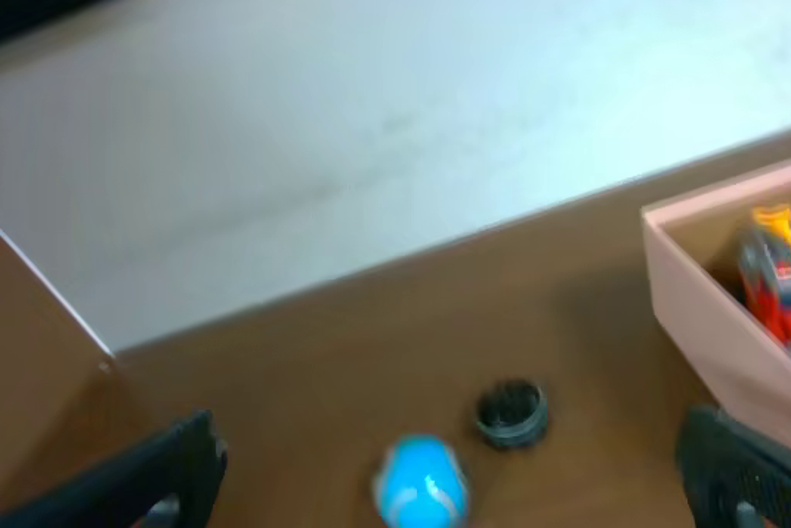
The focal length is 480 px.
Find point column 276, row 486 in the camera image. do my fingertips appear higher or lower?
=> higher
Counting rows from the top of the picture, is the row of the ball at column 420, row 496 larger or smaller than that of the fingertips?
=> larger
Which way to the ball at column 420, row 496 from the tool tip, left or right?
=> left
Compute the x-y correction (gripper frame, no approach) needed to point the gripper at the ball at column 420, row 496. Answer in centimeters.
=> 1.9 centimeters left, then 18.0 centimeters down
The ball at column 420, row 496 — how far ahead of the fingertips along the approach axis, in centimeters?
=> approximately 12.5 centimeters
